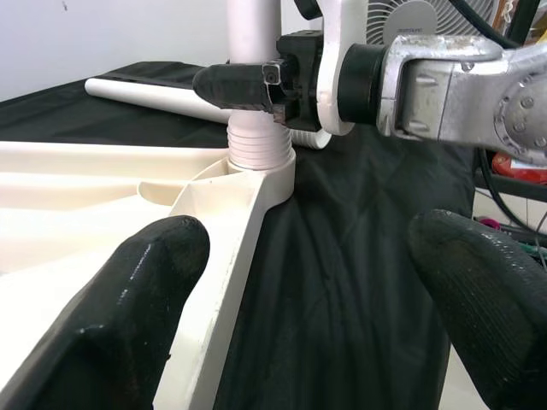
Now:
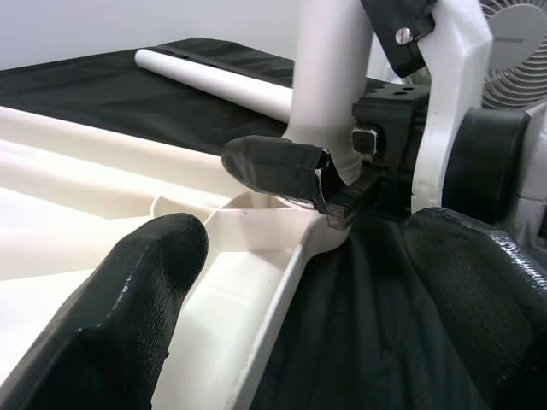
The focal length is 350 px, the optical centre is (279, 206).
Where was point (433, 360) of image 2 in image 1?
[360, 279]
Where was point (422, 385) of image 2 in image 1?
[352, 296]
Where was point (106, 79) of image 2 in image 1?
[60, 110]
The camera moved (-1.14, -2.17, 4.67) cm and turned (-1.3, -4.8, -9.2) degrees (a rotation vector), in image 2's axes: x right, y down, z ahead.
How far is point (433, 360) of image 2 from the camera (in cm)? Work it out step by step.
Same point in image 1: (360, 279)
Lens distortion: small
Without the rotation = (360, 279) rotated by (1.3, 4.8, 9.2) degrees = (379, 287)
Parallax in y = 287 − 360 = -73 px
Pixels from centre = 287 − 206 = 81 px
Depth = (focal length × move down − pixels from centre × move ahead) / parallax = (350 × (-2.17) − 81 × 4.67) / (-73) = (-759.5 − 378.27) / (-73) = -1137.77 / (-73) = 15.6 cm
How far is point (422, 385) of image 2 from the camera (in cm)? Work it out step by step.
Same point in image 1: (352, 296)
Lens distortion: small
Without the rotation = (352, 296) rotated by (1.3, 4.8, 9.2) degrees = (367, 302)
Parallax in y = 302 − 385 = -83 px
Pixels from centre = 302 − 206 = 96 px
Depth = (focal length × move down − pixels from centre × move ahead) / parallax = (350 × (-2.17) − 96 × 4.67) / (-83) = (-759.5 − 448.32) / (-83) = -1207.82 / (-83) = 14.6 cm
